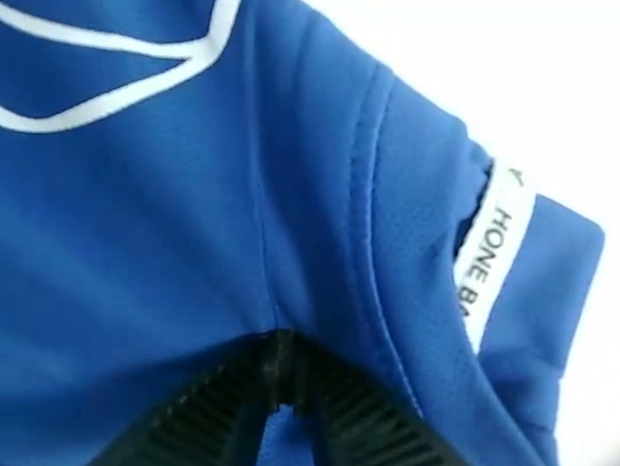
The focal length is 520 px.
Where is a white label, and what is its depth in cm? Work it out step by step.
Location: (492, 252)
Edge pixels: (463, 315), (520, 170)
Span in the image = √((520 − 463)² + (315 − 170)²) = 156 px
Physical span ≈ 3.3 cm
Depth = focal length × physical span ÷ span in the image = 520 × 3.3 ÷ 156 = 11.0 cm
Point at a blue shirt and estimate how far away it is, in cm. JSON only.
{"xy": [118, 206], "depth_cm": 11.5}
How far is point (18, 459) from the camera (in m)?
0.123
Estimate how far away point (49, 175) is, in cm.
11.3
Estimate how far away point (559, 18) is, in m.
0.115
